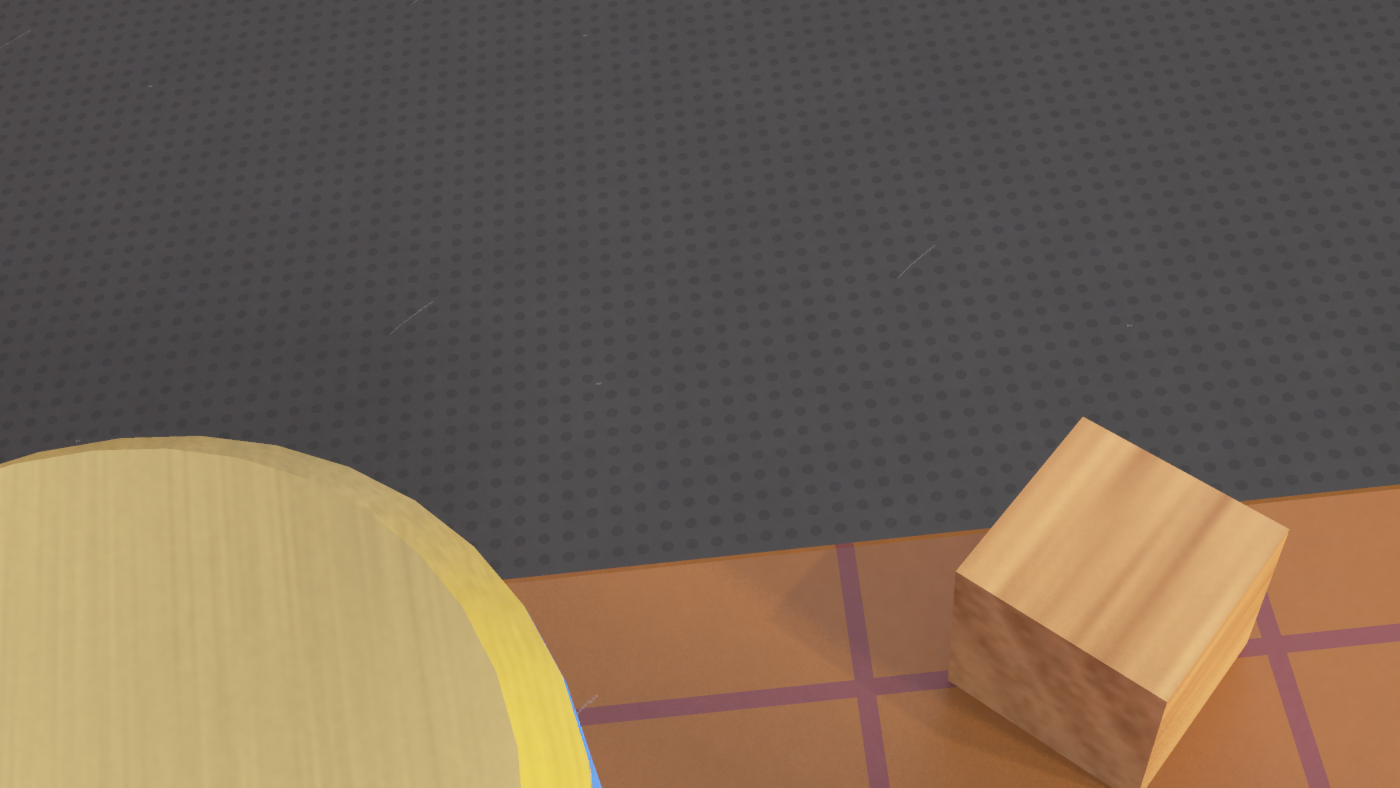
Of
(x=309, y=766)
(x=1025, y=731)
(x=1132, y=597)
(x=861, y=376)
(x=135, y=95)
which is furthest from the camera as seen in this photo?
(x=135, y=95)

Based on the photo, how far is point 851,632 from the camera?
23.0 centimetres

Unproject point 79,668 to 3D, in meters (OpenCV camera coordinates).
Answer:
(-0.042, 0.019, 0.110)

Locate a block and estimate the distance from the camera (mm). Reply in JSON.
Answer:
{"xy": [1109, 604], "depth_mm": 196}

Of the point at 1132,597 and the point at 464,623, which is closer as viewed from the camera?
the point at 464,623

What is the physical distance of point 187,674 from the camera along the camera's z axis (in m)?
0.109

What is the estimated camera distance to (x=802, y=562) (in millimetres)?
237

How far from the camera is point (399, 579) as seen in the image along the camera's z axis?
0.112m

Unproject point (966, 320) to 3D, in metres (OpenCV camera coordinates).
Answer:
(0.178, -0.049, 1.081)

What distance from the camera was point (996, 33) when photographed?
1.249 m

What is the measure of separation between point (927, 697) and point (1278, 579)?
5.3 centimetres

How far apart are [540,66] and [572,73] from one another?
0.028 metres

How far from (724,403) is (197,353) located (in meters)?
0.374

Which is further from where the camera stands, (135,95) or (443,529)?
(135,95)

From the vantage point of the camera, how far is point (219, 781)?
0.340ft

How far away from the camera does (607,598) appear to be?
0.777 feet

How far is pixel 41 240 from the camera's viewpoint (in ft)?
3.958

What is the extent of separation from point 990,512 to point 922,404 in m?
0.092
